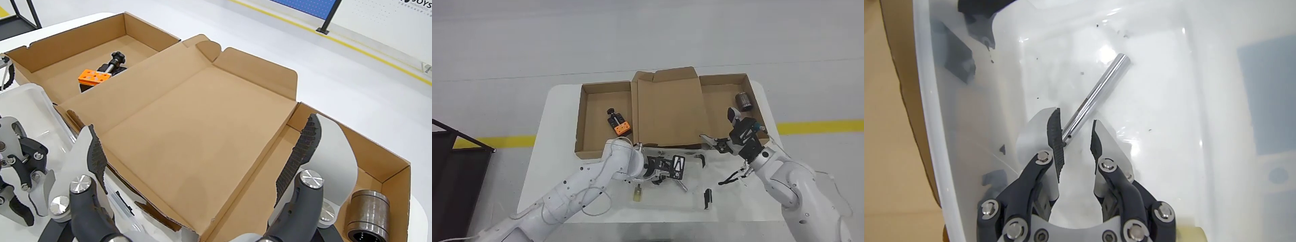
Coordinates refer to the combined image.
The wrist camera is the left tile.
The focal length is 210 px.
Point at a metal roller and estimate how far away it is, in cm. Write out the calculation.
Location: (366, 220)
Edge pixels: (345, 219), (389, 220)
Span in pixels = √((389 − 345)² + (220 − 219)²) = 44 px
True span ≈ 5.8 cm
Distance = focal length × true span ÷ span in pixels = 210 × 5.8 ÷ 44 = 27.7 cm
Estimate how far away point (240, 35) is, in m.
2.13
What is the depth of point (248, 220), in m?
0.30
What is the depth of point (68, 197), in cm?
8.1
